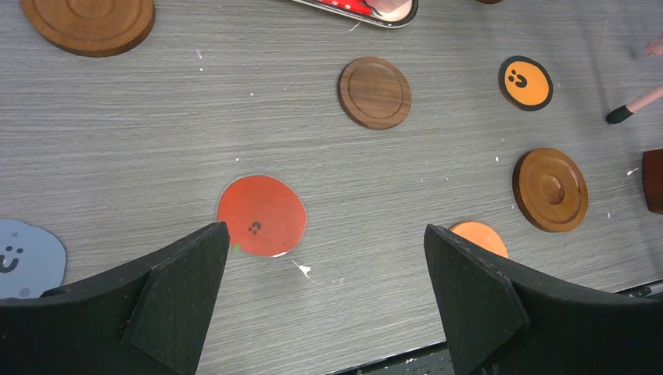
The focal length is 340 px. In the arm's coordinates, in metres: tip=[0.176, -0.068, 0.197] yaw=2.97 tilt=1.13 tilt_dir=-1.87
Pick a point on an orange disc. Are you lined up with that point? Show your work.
Orange disc: pixel (261, 211)
Going straight down, the gripper lands at: (276, 252)
Offset right in the picture: about -0.015 m
Offset up in the picture: about 0.039 m
Picture right, in the arm's axes = (cos(yaw), sin(yaw)) = (cos(2.97), sin(2.97)) = (-0.985, 0.171)
Picture up, in the arm's axes = (-sin(yaw), cos(yaw)) = (-0.171, -0.985)
Move = offset right * picture right + offset up * picture up = -0.015 * (-0.985, 0.171) + 0.039 * (-0.171, -0.985) = (0.008, -0.041) m
New position = tip + move = (0.176, -0.068) + (0.008, -0.041) = (0.184, -0.109) m
Distance to move = sqrt(0.008^2 + (-0.041)^2) = 0.042 m
Lined up (within 0.02 m)? 0.042 >= 0.02, so no
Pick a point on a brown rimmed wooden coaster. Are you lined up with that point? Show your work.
Brown rimmed wooden coaster: pixel (551, 193)
Going straight down, the gripper lands at: (276, 252)
Offset right in the picture: about 0.346 m
Offset up in the picture: about 0.075 m
Picture right, in the arm's axes = (cos(yaw), sin(yaw)) = (cos(2.97), sin(2.97)) = (-0.985, 0.171)
Picture up, in the arm's axes = (-sin(yaw), cos(yaw)) = (-0.171, -0.985)
Move = offset right * picture right + offset up * picture up = 0.346 * (-0.985, 0.171) + 0.075 * (-0.171, -0.985) = (-0.354, -0.015) m
New position = tip + move = (0.176, -0.068) + (-0.354, -0.015) = (-0.178, -0.083) m
Distance to move = sqrt((-0.354)^2 + (-0.015)^2) = 0.354 m
Lined up (within 0.02 m)? 0.354 >= 0.02, so no
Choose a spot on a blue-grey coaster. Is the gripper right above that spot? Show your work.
Blue-grey coaster: pixel (33, 255)
Going straight down, the gripper lands at: (276, 252)
Offset right in the picture: about -0.197 m
Offset up in the picture: about -0.006 m
Picture right, in the arm's axes = (cos(yaw), sin(yaw)) = (cos(2.97), sin(2.97)) = (-0.985, 0.171)
Picture up, in the arm's axes = (-sin(yaw), cos(yaw)) = (-0.171, -0.985)
Move = offset right * picture right + offset up * picture up = -0.197 * (-0.985, 0.171) + (-0.006) * (-0.171, -0.985) = (0.195, -0.028) m
New position = tip + move = (0.176, -0.068) + (0.195, -0.028) = (0.371, -0.096) m
Distance to move = sqrt(0.195^2 + (-0.028)^2) = 0.197 m
Lined up (within 0.02 m)? 0.197 >= 0.02, so no
